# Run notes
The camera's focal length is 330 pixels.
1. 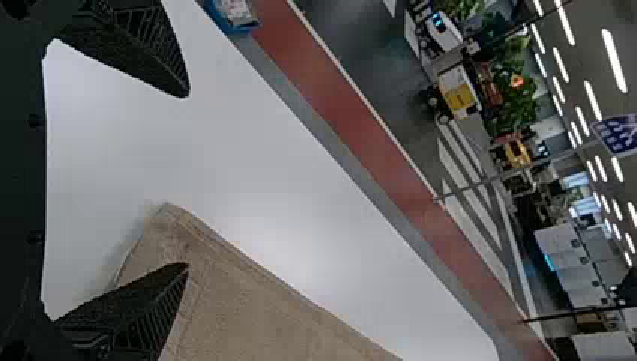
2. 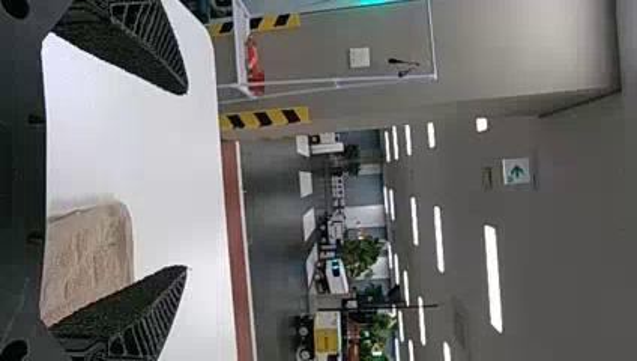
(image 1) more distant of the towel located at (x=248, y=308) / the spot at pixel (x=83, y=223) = The towel located at (x=248, y=308)
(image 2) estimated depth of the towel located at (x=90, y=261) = 28.4 cm
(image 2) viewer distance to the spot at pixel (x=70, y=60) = 28.7 cm
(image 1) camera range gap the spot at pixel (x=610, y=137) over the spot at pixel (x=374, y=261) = 209.6 cm
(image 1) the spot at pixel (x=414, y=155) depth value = 372.6 cm
